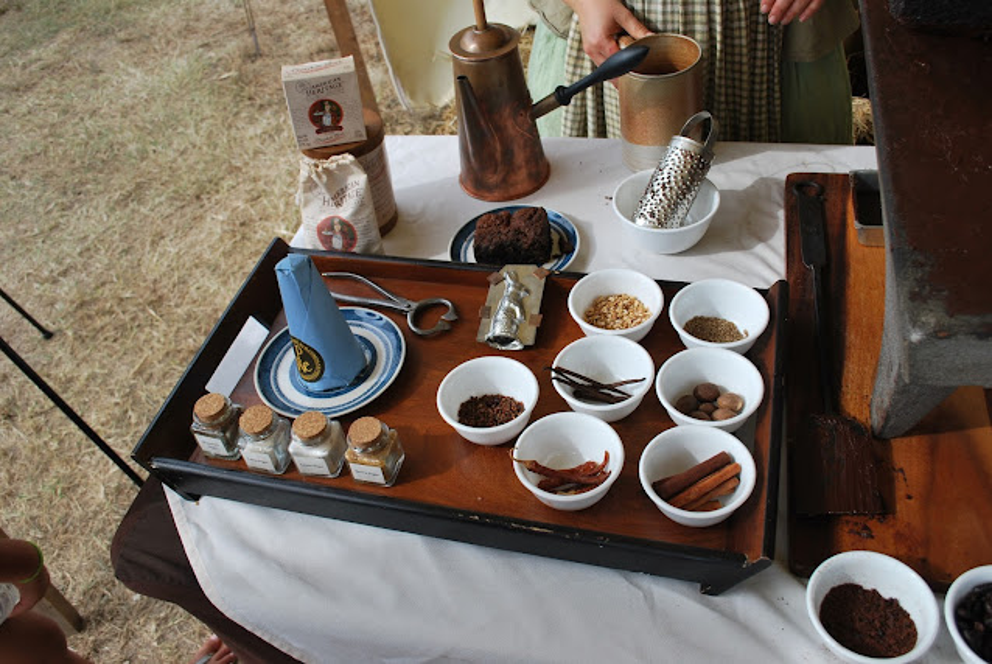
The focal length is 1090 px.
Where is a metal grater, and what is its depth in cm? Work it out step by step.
Position in the image: (677, 178)
Edges: (652, 227), (709, 114)
Size in pixels = sqrt((709 - 652)**2 + (227 - 114)**2) = 127 px
Actual size ~ 13.4 cm
Depth = focal length * actual size / size in pixels = 1090 * 13.4 / 127 = 115.0 cm
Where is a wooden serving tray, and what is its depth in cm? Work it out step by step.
Position in the image: (465, 468)
Edges: (181, 384), (773, 492)
Size in pixels = sqrt((773 - 181)**2 + (492 - 384)**2) = 602 px
Actual size ~ 53.0 cm
Depth = focal length * actual size / size in pixels = 1090 * 53.0 / 602 = 96.0 cm
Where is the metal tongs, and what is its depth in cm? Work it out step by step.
Position in the image: (397, 304)
Edges: (321, 276), (456, 319)
Size in pixels = sqrt((456 - 321)**2 + (319 - 276)**2) = 142 px
Actual size ~ 14.6 cm
Depth = focal length * actual size / size in pixels = 1090 * 14.6 / 142 = 112.1 cm
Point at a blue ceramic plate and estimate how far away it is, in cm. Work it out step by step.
Position in the image: (339, 398)
Edges: (258, 394), (405, 344)
Size in pixels = sqrt((405 - 258)**2 + (394 - 344)**2) = 155 px
Actual size ~ 15.0 cm
Depth = focal length * actual size / size in pixels = 1090 * 15.0 / 155 = 105.5 cm
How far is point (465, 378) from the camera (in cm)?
101.3
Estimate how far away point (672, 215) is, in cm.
115.6
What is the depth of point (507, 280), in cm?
109.1
